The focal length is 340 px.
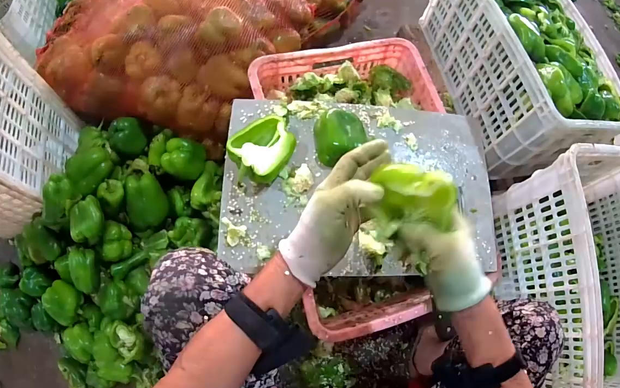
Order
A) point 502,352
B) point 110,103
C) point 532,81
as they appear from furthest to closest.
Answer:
point 110,103 > point 532,81 > point 502,352

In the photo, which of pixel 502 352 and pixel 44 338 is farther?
pixel 44 338

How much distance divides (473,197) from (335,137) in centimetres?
26.2

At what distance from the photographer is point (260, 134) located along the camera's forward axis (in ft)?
1.73

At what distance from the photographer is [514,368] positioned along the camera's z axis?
0.26 m

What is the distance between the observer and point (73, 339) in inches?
21.96

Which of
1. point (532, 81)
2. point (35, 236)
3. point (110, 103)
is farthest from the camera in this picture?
point (110, 103)

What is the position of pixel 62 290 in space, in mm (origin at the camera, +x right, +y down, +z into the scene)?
(-519, 199, 541)

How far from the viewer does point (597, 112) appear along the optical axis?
0.46 m

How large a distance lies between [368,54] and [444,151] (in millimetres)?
258

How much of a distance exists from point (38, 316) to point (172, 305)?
569 millimetres

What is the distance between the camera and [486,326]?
281mm

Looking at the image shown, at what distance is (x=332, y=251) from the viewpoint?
321 millimetres

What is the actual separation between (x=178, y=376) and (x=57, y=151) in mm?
653

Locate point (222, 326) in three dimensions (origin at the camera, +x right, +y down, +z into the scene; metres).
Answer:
(-0.084, 0.127, 0.296)

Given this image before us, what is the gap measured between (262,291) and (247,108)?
0.35 metres

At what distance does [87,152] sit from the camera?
2.007 feet

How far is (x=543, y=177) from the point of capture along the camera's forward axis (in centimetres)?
46.6

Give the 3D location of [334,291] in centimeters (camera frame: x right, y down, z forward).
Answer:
(4.9, 19.1, 64.1)

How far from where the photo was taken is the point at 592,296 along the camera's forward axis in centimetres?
34.0

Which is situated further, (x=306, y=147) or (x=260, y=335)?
(x=306, y=147)

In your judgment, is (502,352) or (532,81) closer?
(502,352)

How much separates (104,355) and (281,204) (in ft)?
1.68
